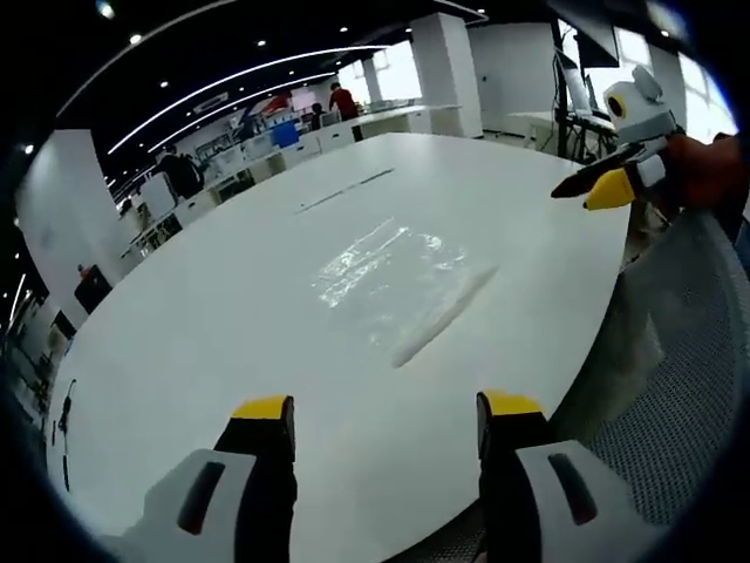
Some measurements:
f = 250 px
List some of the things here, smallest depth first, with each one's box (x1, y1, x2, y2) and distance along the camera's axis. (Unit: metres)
white desk: [50, 135, 628, 563], 0.300 m
white desk: [507, 111, 615, 150], 1.596 m
blue box: [272, 120, 300, 148], 1.990 m

